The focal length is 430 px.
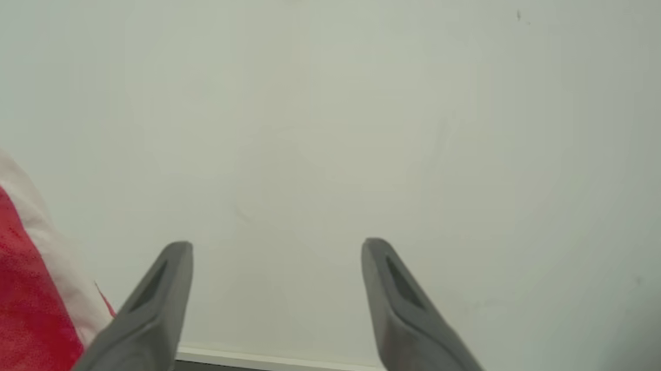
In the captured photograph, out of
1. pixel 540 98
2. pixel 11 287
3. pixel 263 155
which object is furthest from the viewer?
pixel 263 155

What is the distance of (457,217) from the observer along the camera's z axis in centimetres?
58.8

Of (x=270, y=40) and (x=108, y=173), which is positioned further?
(x=108, y=173)

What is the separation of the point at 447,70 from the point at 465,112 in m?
0.055

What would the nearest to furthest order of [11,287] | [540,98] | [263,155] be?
[11,287] < [540,98] < [263,155]

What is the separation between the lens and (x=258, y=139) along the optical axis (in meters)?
0.614

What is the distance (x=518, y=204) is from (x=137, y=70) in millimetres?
561

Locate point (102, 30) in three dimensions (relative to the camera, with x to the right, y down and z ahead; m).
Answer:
(-0.335, -0.229, 0.608)

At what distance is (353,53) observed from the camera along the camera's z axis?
545mm

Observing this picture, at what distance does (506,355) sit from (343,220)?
0.316 meters

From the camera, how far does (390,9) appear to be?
51.8 centimetres

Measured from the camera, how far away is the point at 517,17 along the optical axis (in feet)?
1.619

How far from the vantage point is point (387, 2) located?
516 millimetres

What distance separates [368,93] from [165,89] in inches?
11.75

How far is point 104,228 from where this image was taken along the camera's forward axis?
74.0cm

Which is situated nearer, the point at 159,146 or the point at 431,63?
the point at 431,63

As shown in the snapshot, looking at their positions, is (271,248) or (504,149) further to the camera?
(271,248)

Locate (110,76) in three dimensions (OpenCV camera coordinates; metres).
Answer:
(-0.337, -0.168, 0.633)

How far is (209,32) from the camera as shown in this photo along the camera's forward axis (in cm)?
57.5

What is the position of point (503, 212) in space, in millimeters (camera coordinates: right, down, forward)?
(221, 36, 572)

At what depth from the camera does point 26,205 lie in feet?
0.697

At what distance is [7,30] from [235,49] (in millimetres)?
402

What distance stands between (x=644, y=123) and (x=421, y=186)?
0.825 ft
